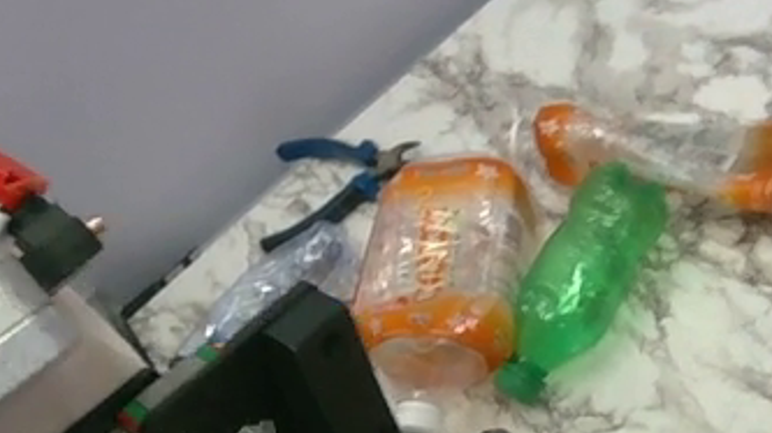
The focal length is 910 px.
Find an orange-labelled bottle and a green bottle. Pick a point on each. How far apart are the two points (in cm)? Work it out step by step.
Orange-labelled bottle: at (453, 225), depth ≈ 59.6 cm
Green bottle: at (576, 283), depth ≈ 55.5 cm
Difference across the image ≈ 8.4 cm
Depth difference = 59.6 − 55.5 = 4.1 cm
Total distance = √(difference across the image² + depth difference²) = √(8.4² + 4.1²) = 9.3 cm
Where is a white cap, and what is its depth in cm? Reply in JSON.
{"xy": [427, 415], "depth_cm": 55.6}
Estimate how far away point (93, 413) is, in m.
0.212
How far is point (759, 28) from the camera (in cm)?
66.4
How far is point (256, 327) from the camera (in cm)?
23.0
